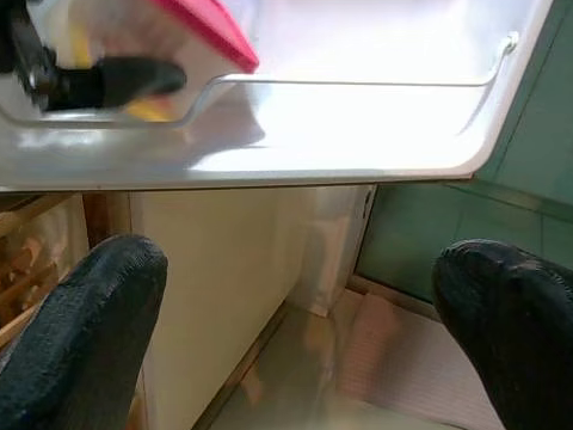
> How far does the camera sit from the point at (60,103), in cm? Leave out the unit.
19.8
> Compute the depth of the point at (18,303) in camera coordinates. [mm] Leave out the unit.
464
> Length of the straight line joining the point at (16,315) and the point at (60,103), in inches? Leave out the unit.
13.8
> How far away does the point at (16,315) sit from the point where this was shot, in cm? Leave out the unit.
46.4
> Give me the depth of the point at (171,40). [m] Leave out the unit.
0.230
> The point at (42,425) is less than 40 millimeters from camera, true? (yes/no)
no
